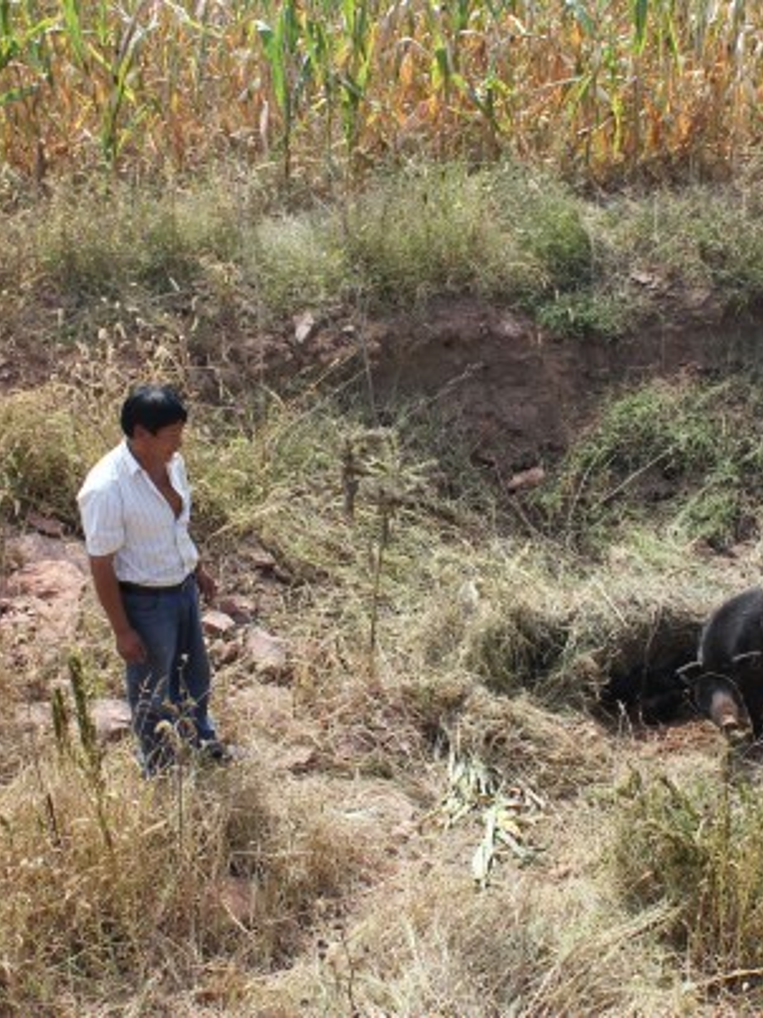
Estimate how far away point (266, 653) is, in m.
4.96
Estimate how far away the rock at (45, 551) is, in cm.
518.4
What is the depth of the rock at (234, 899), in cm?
376.6
